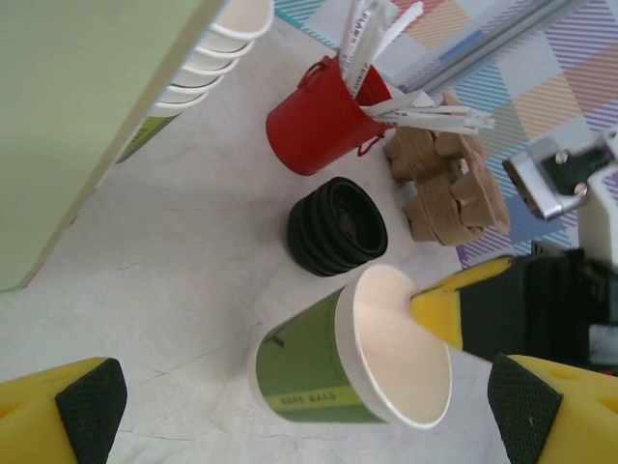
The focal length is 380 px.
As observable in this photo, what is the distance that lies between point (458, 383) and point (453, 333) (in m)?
0.390

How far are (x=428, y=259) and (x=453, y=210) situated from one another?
0.111 meters

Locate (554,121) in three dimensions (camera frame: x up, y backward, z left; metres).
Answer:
(0.199, -0.667, -0.446)

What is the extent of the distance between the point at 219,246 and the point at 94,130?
0.804ft

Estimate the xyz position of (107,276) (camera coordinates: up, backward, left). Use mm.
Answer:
(-30, -263, 137)

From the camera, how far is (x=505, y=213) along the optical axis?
55.2 centimetres

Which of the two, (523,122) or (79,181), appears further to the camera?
(523,122)

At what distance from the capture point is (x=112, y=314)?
0.843 feet

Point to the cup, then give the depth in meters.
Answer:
(319, 372), 0.199 meters

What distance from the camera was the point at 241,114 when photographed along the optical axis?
1.370 feet

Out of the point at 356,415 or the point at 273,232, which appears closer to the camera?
the point at 356,415

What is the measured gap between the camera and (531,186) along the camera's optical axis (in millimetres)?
199

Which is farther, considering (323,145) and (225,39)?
(323,145)

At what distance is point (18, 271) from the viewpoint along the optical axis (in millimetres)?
188

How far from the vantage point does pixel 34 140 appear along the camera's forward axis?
0.092 meters

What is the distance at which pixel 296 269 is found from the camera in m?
0.395

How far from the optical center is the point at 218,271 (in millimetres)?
328

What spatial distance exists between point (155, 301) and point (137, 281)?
0.064 ft
